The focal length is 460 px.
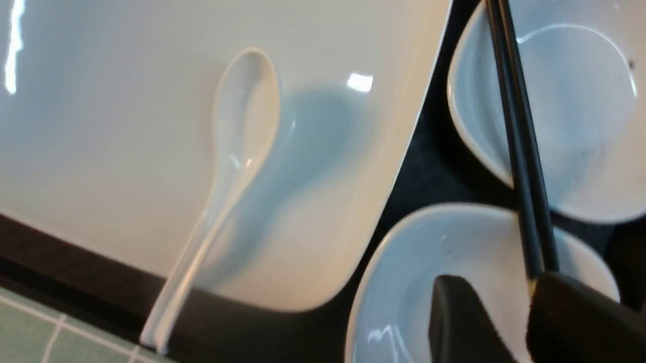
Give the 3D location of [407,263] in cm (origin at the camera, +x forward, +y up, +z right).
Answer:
(24.4, -3.9, 4.0)

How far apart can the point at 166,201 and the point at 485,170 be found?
179 mm

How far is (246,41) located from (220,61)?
0.061ft

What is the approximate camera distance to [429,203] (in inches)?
10.24

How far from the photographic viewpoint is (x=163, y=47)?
0.262 m

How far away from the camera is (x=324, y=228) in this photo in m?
0.247

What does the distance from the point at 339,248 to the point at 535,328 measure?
140mm

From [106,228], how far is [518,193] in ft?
0.717

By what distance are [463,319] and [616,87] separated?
0.221 metres

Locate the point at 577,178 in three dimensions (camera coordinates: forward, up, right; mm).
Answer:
(239, 6, 127)

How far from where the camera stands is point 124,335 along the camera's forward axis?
0.266 meters

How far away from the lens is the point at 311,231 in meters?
0.248

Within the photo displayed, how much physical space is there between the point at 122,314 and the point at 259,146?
0.424 feet

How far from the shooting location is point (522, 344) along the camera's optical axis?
25.7 centimetres

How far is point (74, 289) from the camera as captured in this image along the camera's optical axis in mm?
268

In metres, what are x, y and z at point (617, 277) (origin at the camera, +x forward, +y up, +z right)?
(0.247, -0.047, 0.153)

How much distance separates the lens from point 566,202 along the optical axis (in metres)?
0.230

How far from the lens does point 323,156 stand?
0.254 meters
